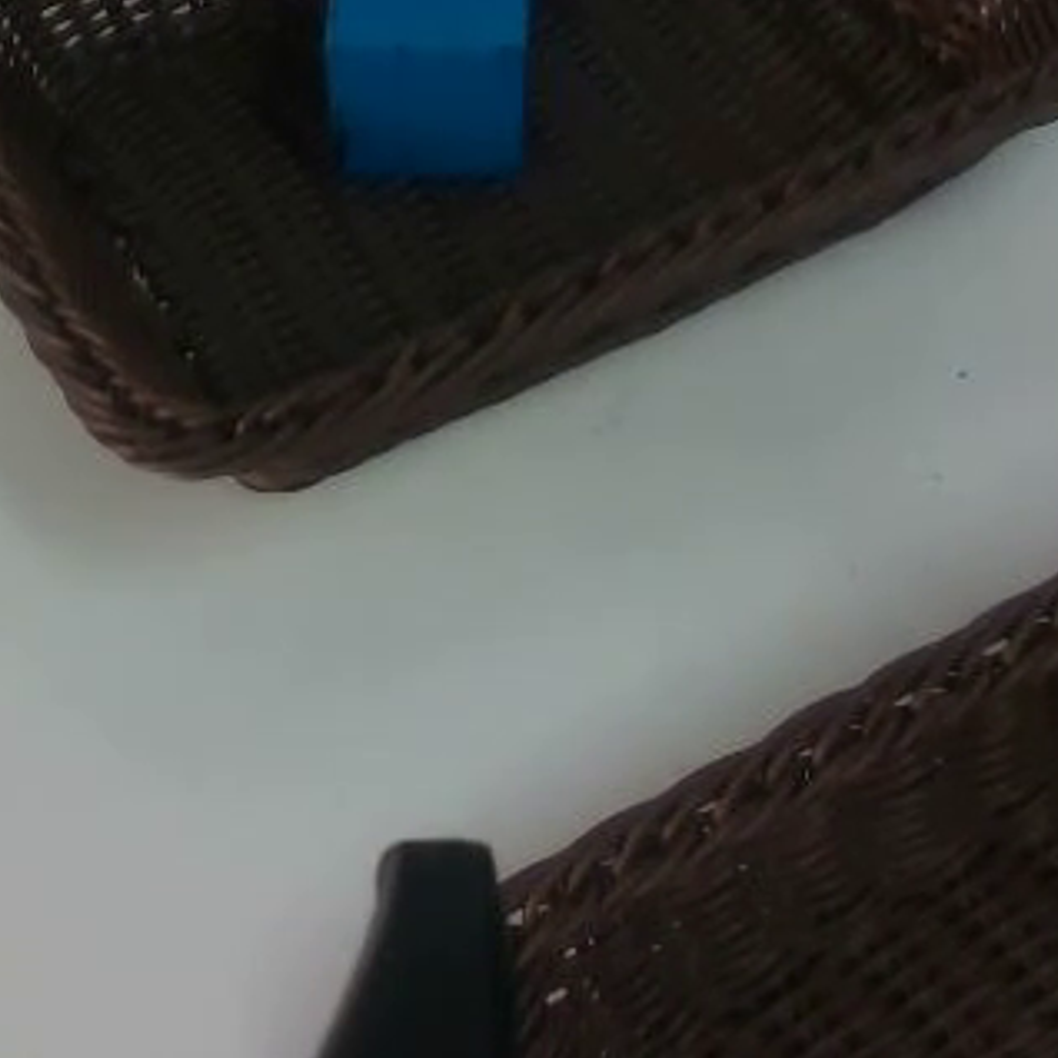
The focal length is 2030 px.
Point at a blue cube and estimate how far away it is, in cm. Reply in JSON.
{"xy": [427, 41], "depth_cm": 49.2}
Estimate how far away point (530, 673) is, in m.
0.481
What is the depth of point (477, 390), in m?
0.460
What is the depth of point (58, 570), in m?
0.502
